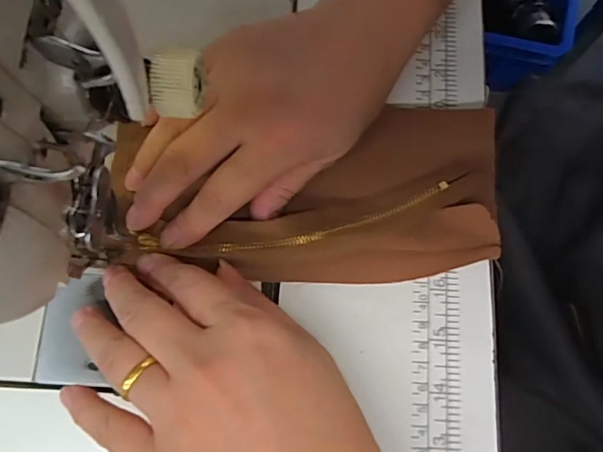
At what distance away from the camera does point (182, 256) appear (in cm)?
24.9

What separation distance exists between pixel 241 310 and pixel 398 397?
0.320ft

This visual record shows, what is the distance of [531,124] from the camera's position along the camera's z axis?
42.0 cm

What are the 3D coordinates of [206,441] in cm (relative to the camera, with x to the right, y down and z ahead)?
(-3.6, 8.1, 17.8)

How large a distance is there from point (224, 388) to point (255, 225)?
85 millimetres

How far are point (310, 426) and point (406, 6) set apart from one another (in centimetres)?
19.8

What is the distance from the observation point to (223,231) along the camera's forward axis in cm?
24.4

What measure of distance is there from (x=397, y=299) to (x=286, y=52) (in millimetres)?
135

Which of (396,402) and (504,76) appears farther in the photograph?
(504,76)

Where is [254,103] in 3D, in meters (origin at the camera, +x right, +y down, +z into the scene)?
(-0.021, -0.055, 0.213)

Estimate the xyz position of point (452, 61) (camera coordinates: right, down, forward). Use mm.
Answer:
(88, -95, 275)

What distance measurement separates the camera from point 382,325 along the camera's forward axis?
0.246 meters

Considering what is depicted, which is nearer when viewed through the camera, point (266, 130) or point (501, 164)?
point (266, 130)

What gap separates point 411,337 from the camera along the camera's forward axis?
0.243m

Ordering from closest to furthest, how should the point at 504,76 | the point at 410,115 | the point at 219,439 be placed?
the point at 219,439 → the point at 410,115 → the point at 504,76

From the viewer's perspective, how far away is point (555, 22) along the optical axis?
28.86 inches

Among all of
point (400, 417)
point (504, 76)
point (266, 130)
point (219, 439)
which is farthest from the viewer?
point (504, 76)

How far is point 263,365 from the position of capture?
18.6cm

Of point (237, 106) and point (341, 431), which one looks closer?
point (341, 431)

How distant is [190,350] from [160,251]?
0.260 ft

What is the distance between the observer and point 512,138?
0.419 m

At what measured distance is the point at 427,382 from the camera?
23.8 cm

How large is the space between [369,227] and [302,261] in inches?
1.55
